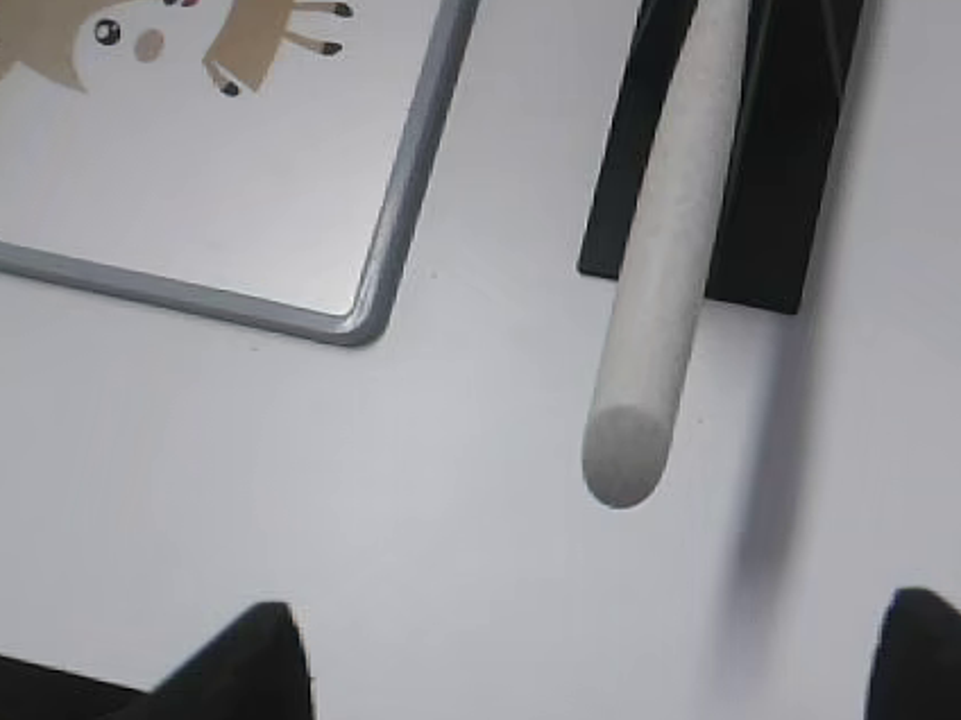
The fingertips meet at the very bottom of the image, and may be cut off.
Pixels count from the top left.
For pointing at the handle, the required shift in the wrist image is up.
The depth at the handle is 233 millimetres.
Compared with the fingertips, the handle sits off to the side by 20 millimetres to the right.
